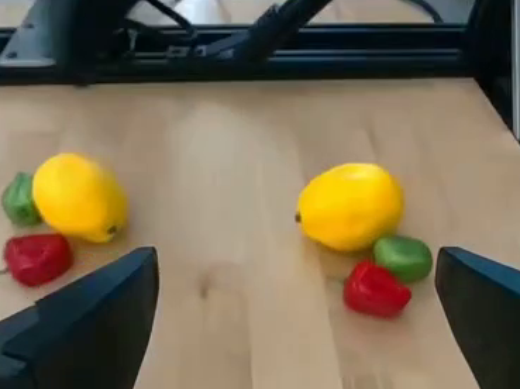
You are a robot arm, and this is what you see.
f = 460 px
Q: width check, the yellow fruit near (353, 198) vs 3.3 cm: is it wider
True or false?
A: true
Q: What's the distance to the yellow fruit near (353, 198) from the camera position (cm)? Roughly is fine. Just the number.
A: 27
